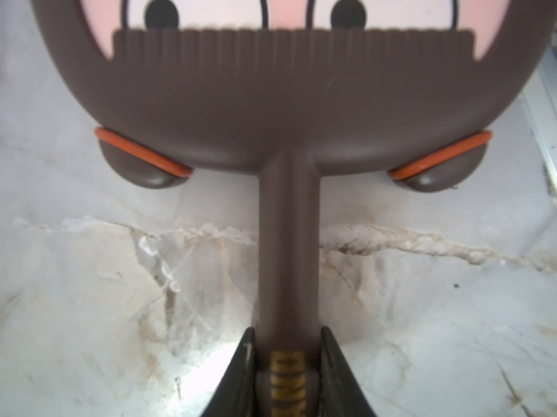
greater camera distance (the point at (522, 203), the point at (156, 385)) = the point at (156, 385)
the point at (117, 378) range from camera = 10.6cm
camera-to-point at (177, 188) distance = 9.1cm
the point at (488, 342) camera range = 9.3cm
